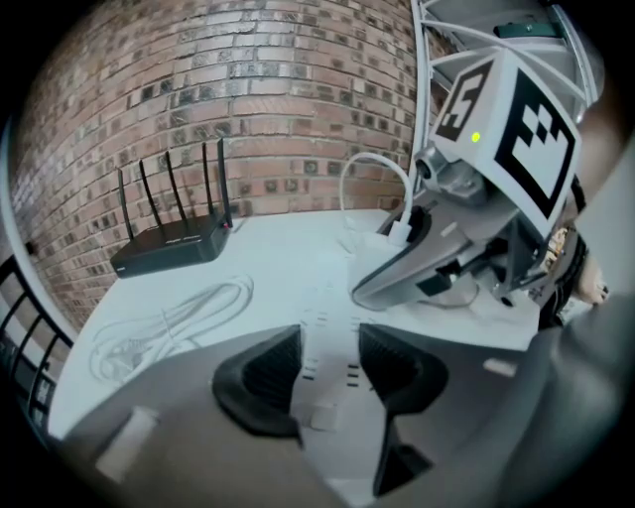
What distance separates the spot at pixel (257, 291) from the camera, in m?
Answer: 0.183 m
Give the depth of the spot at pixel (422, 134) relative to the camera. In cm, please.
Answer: 41.2 cm
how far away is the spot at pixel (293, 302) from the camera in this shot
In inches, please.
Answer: 6.7 in
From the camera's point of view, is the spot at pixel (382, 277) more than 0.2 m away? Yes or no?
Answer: No
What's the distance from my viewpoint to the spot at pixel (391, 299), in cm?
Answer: 10.3 cm
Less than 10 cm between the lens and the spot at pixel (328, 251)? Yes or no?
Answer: No
